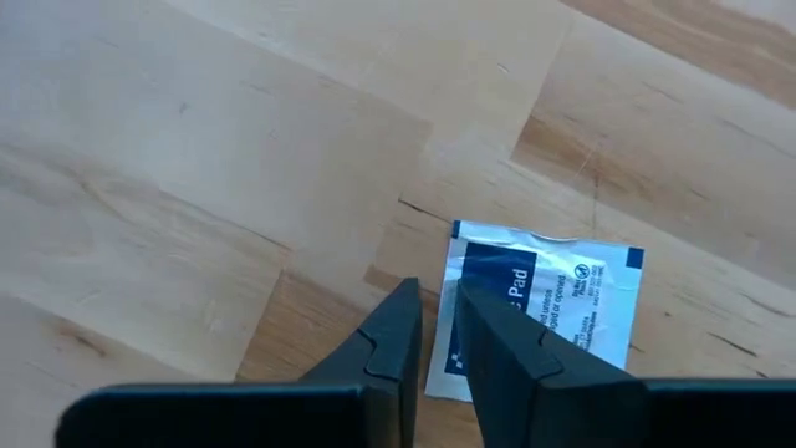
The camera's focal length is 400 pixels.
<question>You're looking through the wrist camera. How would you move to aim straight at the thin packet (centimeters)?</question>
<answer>2.5 to the right / 1.3 up</answer>
